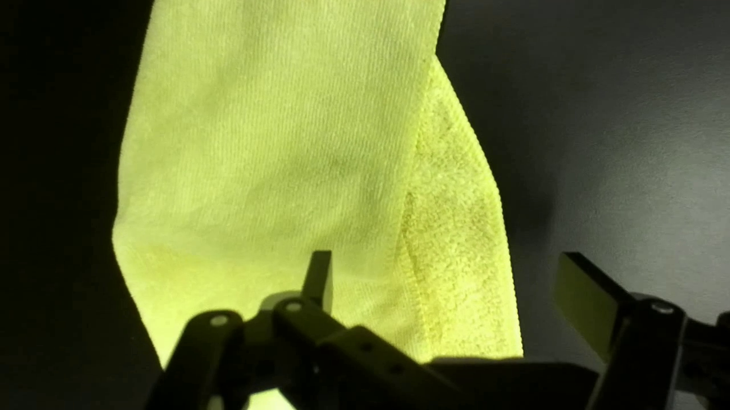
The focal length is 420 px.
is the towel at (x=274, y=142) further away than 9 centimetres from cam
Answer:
Yes.
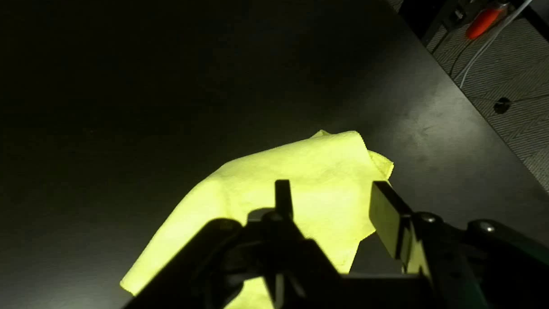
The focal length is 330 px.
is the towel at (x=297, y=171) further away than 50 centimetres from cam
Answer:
No.
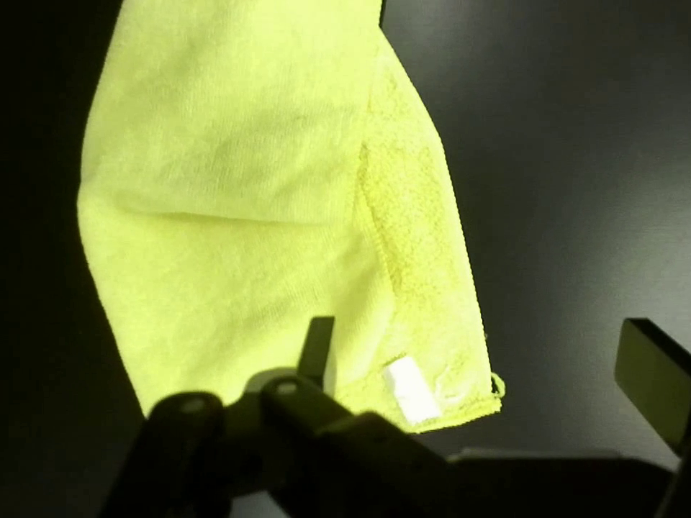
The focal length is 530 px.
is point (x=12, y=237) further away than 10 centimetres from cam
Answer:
Yes.
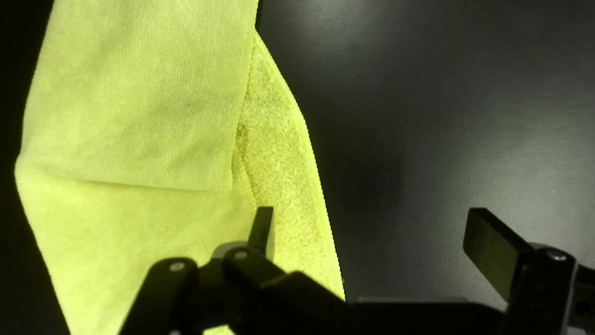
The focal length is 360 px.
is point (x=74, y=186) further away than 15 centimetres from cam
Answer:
Yes.
